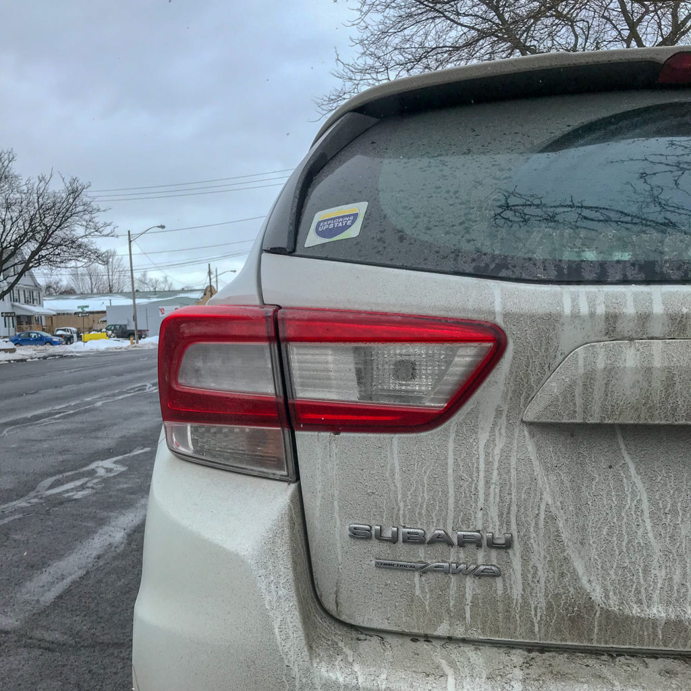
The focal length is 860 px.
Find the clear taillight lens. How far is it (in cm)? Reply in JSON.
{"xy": [380, 368], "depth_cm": 89.2}
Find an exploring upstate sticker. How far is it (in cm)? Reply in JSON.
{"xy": [337, 224], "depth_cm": 95.0}
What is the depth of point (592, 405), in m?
0.829
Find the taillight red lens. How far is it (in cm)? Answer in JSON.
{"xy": [314, 372], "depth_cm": 91.2}
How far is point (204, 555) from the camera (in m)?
0.903
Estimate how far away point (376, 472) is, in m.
0.876
